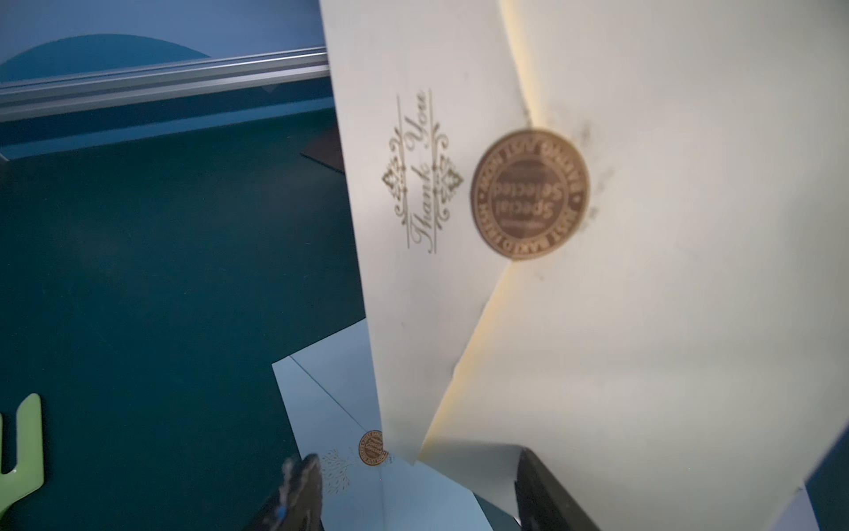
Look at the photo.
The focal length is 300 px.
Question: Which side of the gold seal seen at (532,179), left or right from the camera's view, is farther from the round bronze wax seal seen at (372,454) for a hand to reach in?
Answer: right

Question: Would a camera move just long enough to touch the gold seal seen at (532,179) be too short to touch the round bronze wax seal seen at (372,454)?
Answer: yes

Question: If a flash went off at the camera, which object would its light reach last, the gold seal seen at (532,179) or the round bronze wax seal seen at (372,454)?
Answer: the round bronze wax seal

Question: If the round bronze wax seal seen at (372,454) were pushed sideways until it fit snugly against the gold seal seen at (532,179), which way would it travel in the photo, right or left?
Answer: right

